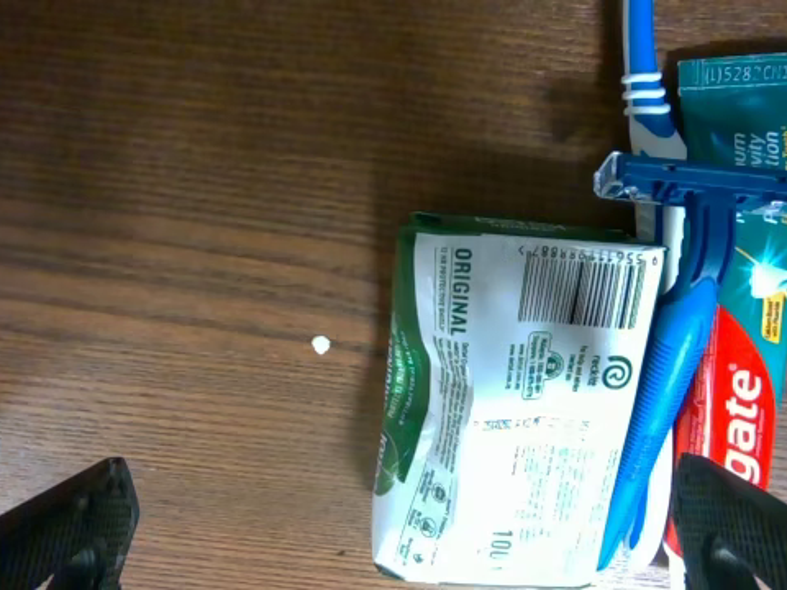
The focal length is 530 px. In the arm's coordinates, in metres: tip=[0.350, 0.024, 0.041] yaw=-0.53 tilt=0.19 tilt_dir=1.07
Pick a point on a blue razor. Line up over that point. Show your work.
Blue razor: pixel (717, 190)
Spot straight below the gripper: (391, 403)
Offset right in the image ≈ 0.067 m
Offset up in the image ≈ 0.052 m
Image right, in the arm's axes = (cos(yaw), sin(yaw)) = (cos(-0.53), sin(-0.53)) = (0.863, -0.506)
Image up, in the arm's axes = (-sin(yaw), cos(yaw)) = (0.506, 0.863)
Move = offset right · image right + offset up · image up = 0.067 · (0.863, -0.506) + 0.052 · (0.506, 0.863) = (0.084, 0.011) m
Goal = tip + move = (0.350, 0.024) + (0.084, 0.011) = (0.434, 0.035) m
Length of the move = √(0.084² + 0.011²) = 0.085 m
Lined up before moving (within 0.02 m)? 0.085 ≥ 0.02, so no
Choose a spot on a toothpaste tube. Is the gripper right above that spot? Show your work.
Toothpaste tube: pixel (758, 99)
Spot straight below the gripper: (391, 403)
Offset right in the image ≈ 0.082 m
Offset up in the image ≈ 0.071 m
Image right, in the arm's axes = (cos(yaw), sin(yaw)) = (cos(-0.53), sin(-0.53)) = (0.863, -0.506)
Image up, in the arm's axes = (-sin(yaw), cos(yaw)) = (0.506, 0.863)
Move = offset right · image right + offset up · image up = 0.082 · (0.863, -0.506) + 0.071 · (0.506, 0.863) = (0.107, 0.020) m
Goal = tip + move = (0.350, 0.024) + (0.107, 0.020) = (0.457, 0.044) m
Length of the move = √(0.107² + 0.020²) = 0.109 m
Lined up (within 0.02 m)? 0.109 ≥ 0.02, so no
